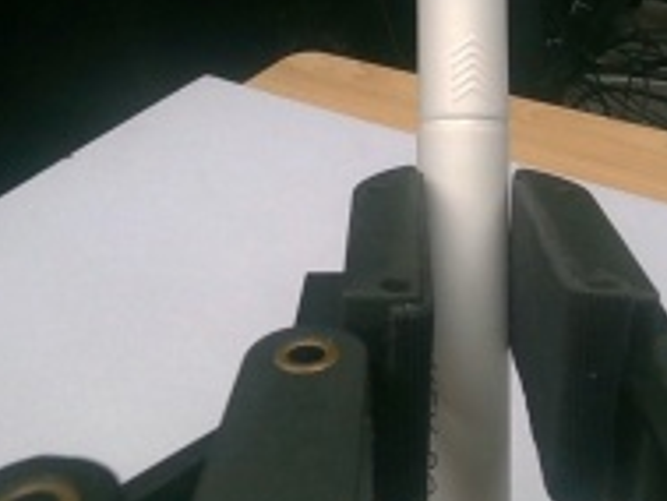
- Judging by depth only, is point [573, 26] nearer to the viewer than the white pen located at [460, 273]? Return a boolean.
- False
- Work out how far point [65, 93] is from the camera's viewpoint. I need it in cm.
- About 95.3 cm.
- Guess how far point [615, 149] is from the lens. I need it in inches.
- 18.3 in, roughly.
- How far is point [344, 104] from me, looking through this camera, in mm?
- About 556 mm.
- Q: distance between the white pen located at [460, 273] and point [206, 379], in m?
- roughly 0.263 m
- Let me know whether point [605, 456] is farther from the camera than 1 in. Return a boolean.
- True
